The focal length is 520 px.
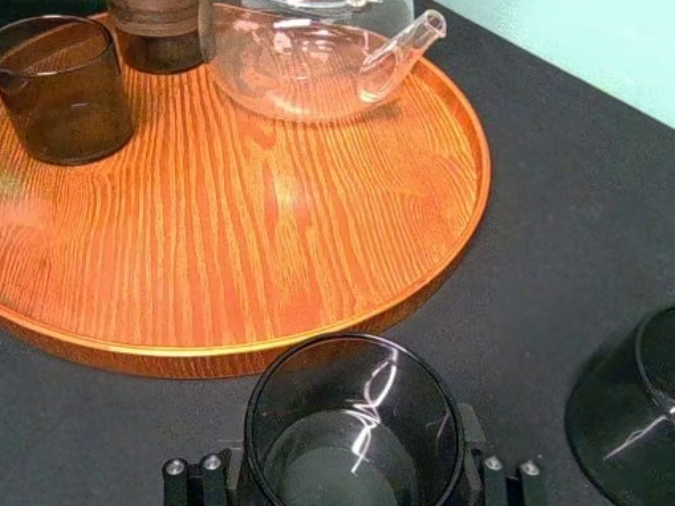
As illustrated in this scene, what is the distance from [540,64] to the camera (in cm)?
43.6

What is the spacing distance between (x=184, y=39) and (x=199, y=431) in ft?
0.885

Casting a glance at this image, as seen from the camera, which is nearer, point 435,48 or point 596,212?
point 596,212

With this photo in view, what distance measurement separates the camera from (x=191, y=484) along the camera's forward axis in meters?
0.149

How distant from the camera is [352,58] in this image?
1.011 feet

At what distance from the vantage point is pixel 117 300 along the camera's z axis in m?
0.240

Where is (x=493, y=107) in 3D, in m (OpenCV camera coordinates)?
(0.114, -0.106, 0.384)

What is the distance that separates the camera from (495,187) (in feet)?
1.058

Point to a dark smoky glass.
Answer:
(353, 433)

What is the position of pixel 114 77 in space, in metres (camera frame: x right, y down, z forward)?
(-0.124, -0.098, 0.289)

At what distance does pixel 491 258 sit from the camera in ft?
0.923

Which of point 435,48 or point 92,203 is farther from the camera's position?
point 435,48

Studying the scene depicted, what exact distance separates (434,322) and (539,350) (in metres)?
0.050

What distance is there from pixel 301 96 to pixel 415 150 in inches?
3.12

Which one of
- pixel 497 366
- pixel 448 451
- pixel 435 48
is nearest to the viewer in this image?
pixel 448 451

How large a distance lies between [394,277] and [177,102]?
199mm

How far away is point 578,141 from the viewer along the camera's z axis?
1.192 ft

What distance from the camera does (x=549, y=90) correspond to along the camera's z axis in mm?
407
